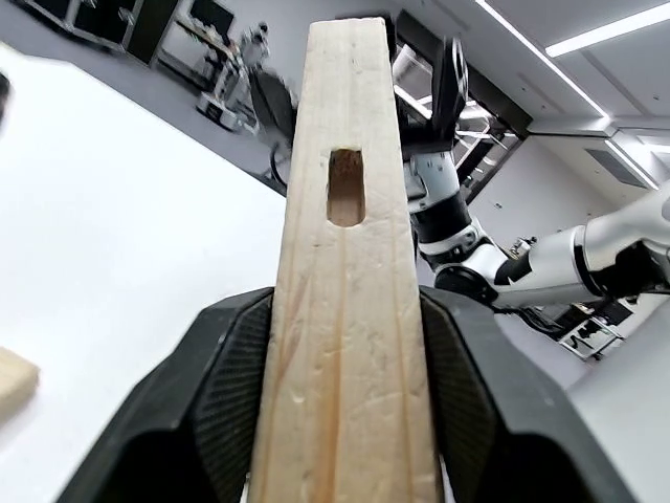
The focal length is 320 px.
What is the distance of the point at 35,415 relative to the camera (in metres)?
0.160

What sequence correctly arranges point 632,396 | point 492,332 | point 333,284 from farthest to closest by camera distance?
point 632,396
point 333,284
point 492,332

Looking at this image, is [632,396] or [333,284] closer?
[333,284]

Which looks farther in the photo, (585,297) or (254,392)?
(585,297)

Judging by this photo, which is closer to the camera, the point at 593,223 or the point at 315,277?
the point at 315,277

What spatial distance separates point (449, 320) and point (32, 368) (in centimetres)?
20.2

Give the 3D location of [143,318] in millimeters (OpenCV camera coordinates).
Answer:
(-151, 33, 242)

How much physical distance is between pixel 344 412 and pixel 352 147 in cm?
8.2

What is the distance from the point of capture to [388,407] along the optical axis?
0.228 feet

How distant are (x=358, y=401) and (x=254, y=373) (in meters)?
0.025

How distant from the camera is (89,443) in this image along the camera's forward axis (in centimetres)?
16.5

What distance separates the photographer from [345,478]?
64 mm

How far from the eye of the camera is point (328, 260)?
0.285 feet

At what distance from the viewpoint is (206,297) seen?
0.992ft

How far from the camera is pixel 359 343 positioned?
76 mm

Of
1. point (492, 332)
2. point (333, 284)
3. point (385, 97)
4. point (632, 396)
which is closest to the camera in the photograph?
point (492, 332)

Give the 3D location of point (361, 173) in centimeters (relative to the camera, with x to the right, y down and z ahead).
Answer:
(0.6, -3.3, 10.3)

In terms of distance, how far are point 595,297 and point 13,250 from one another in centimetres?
47.7

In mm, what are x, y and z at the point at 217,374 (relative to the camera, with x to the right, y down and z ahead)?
(-22, 18, 57)

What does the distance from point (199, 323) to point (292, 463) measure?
3.5cm

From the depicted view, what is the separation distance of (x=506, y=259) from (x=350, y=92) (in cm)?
29.8

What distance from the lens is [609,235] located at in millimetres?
281

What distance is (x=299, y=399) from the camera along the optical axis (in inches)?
2.78
